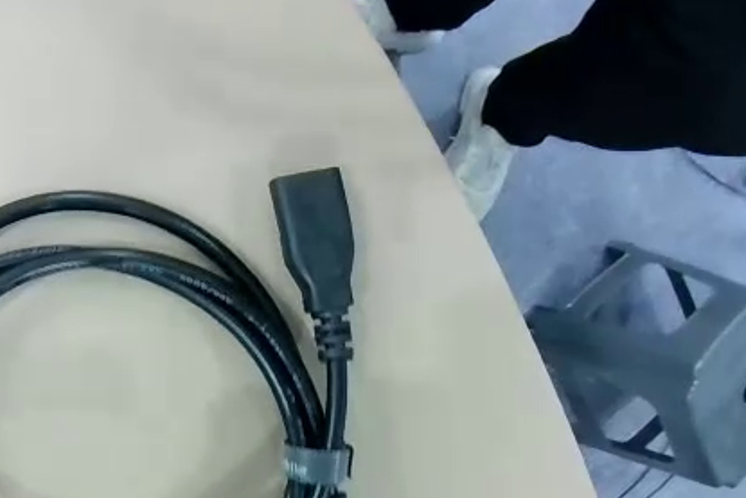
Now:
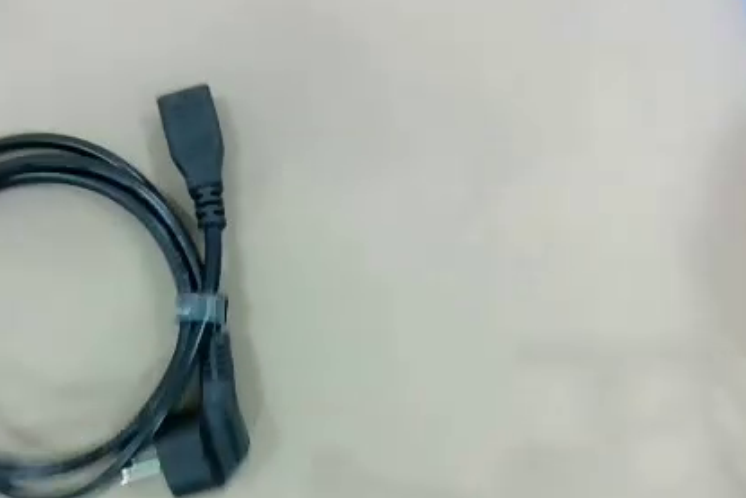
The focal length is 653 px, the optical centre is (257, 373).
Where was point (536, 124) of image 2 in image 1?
out of view
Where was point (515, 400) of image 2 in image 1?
out of view
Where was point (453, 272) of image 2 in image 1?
out of view
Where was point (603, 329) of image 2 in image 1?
out of view
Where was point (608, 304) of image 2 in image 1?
out of view
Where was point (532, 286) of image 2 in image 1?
out of view
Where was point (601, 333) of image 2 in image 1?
out of view
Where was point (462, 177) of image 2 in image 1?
out of view
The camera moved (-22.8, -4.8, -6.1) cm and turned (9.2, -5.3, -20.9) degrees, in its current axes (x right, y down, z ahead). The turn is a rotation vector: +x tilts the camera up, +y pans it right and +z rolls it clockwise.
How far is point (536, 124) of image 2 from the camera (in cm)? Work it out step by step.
Same point in image 1: out of view, so can't triangulate
Estimated depth ≈ 26.3 cm
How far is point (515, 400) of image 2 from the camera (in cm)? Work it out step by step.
Same point in image 1: out of view, so can't triangulate
Estimated depth ≈ 27.5 cm
